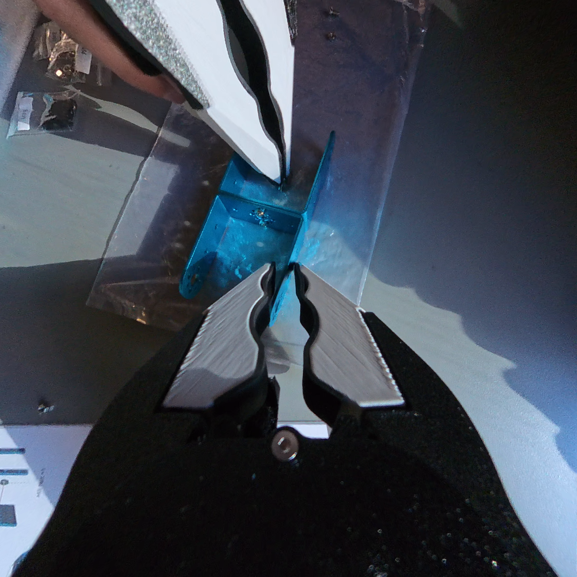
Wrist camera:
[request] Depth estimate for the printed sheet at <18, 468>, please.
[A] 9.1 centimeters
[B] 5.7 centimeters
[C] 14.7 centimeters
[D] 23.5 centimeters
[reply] C
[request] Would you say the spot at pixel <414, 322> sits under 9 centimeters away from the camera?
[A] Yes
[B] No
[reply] B
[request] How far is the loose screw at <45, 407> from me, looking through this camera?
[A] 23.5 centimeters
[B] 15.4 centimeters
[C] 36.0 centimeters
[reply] B
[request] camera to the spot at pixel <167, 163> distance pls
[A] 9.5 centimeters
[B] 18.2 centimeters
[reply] B
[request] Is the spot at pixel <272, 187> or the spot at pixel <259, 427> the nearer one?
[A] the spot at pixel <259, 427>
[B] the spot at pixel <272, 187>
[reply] A
